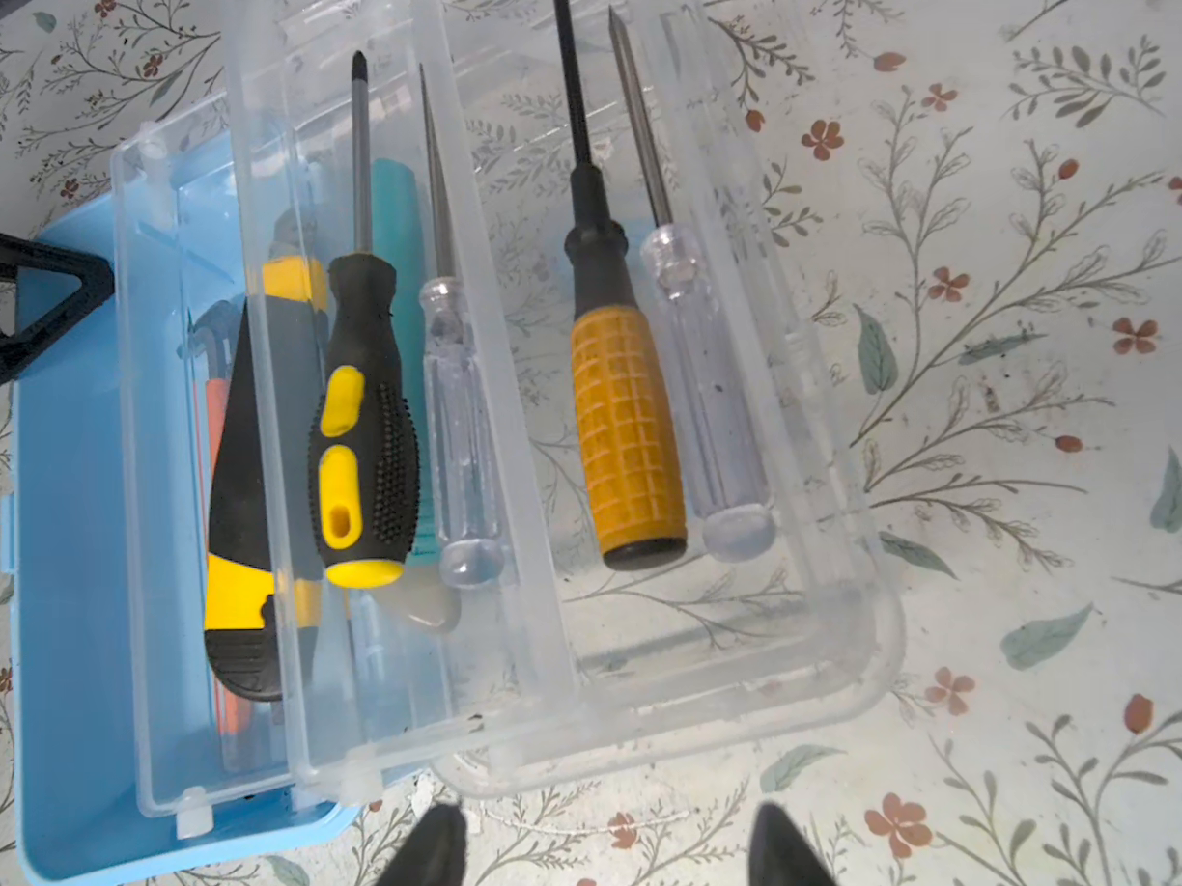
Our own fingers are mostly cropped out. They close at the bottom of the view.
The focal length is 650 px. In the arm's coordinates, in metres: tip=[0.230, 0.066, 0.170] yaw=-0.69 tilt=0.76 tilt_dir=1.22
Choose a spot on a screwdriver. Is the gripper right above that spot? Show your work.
Screwdriver: pixel (623, 407)
Going straight down, the gripper lands at: (728, 718)
Offset right in the picture ≈ -0.004 m
Offset up in the picture ≈ 0.072 m
Picture right, in the arm's axes = (cos(yaw), sin(yaw)) = (cos(-0.69), sin(-0.69)) = (0.771, -0.637)
Picture up, in the arm's axes = (-sin(yaw), cos(yaw)) = (0.637, 0.771)
Move = offset right × picture right + offset up × picture up = -0.004 × (0.771, -0.637) + 0.072 × (0.637, 0.771) = (0.043, 0.058) m
Goal = tip + move = (0.230, 0.066) + (0.043, 0.058) = (0.273, 0.124) m
Length of the move = √(0.043² + 0.058²) = 0.072 m
Lined up (within 0.02 m)? 0.072 ≥ 0.02, so no
